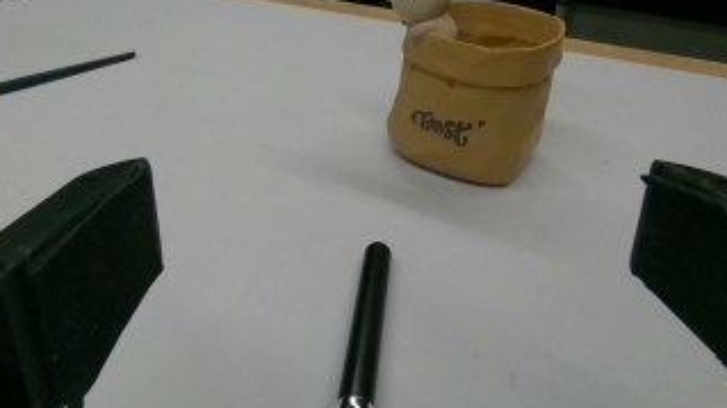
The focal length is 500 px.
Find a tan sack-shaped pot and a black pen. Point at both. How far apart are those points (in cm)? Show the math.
Tan sack-shaped pot: pixel (472, 99), depth ≈ 23.2 cm
Black pen: pixel (365, 329), depth ≈ 17.3 cm
Gap in the image plane ≈ 10.2 cm
Depth gap = 23.2 − 17.3 = 5.9 cm
Total distance = √(gap in the image plane² + depth gap²) = √(10.2² + 5.9²) = 11.8 cm
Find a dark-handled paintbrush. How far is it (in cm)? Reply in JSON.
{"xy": [28, 80], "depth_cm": 37.3}
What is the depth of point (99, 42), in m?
0.45
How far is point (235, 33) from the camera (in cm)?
46.9
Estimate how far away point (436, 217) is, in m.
0.24
